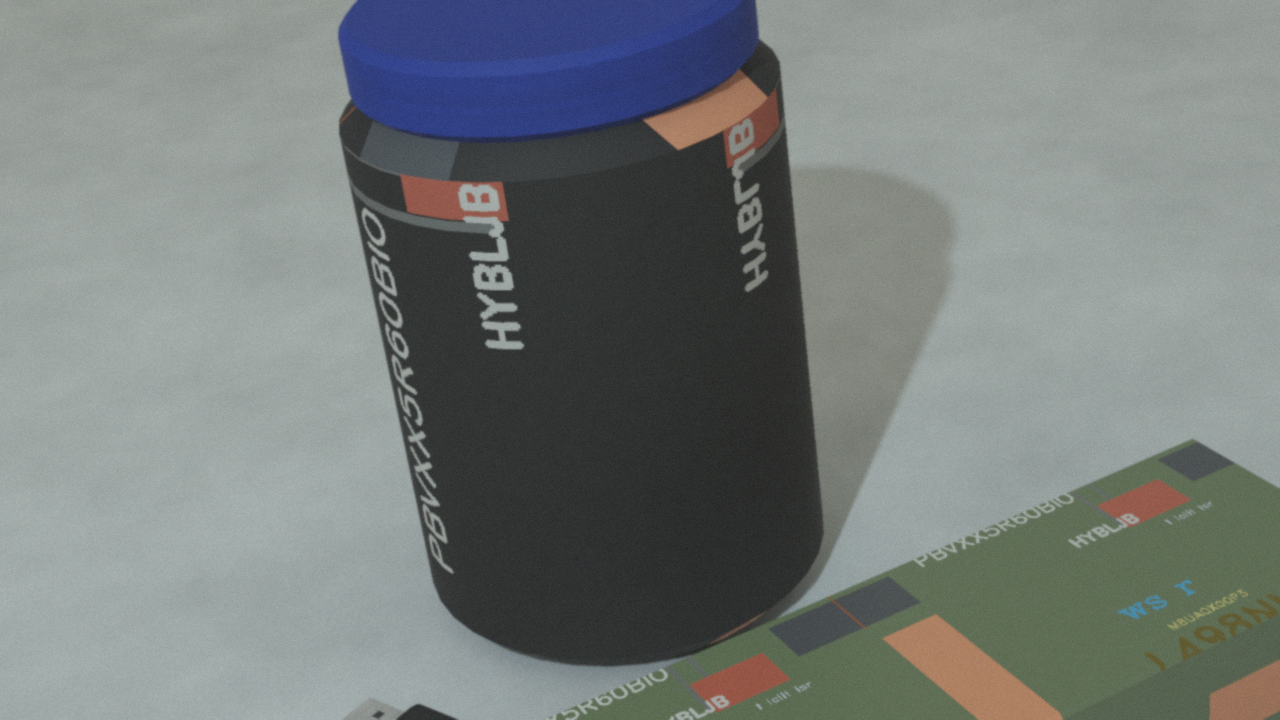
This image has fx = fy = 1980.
deeper of the spot at pixel x=730, y=2 and the spot at pixel x=1028, y=375 - the spot at pixel x=1028, y=375
3D distance between the spot at pixel x=852, y=671 and the jar located at x=588, y=313 - 7.8 centimetres
camera-to-jar located at x=588, y=313 distance - 35.2 centimetres
front-most of the spot at pixel x=435, y=42, the spot at pixel x=828, y=578 - the spot at pixel x=435, y=42
